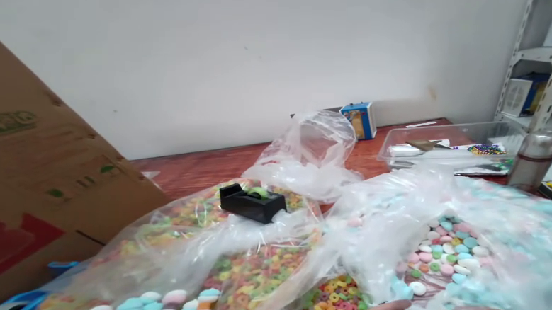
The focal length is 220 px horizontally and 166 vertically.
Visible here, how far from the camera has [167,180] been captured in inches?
44.92

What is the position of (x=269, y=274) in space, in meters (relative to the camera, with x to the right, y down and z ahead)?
(-0.016, 0.268, 0.365)

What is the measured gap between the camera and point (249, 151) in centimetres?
124.4

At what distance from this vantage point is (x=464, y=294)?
0.751 feet

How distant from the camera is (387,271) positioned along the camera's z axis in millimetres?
308

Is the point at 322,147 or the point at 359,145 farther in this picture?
the point at 359,145

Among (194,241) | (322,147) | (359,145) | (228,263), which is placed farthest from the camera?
(359,145)

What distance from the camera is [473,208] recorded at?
0.304 metres

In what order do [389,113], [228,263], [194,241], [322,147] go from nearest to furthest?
[228,263], [194,241], [322,147], [389,113]

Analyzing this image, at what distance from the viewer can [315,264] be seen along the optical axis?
332mm

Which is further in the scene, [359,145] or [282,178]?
[359,145]

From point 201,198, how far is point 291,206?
0.745ft

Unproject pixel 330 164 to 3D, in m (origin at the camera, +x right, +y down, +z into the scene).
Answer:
(0.153, 0.035, 0.639)

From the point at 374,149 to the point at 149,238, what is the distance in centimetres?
76.0

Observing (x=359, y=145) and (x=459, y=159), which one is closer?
(x=459, y=159)

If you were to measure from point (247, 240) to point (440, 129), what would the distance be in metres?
0.786

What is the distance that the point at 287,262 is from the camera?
1.231 feet

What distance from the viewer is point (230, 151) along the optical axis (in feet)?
4.298

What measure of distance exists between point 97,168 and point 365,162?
29.06 inches

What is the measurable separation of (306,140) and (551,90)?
0.810 meters

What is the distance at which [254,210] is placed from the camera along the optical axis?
496mm

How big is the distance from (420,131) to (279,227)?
68.7cm

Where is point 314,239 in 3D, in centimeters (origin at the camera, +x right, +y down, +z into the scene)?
(6.8, 21.9, 41.1)
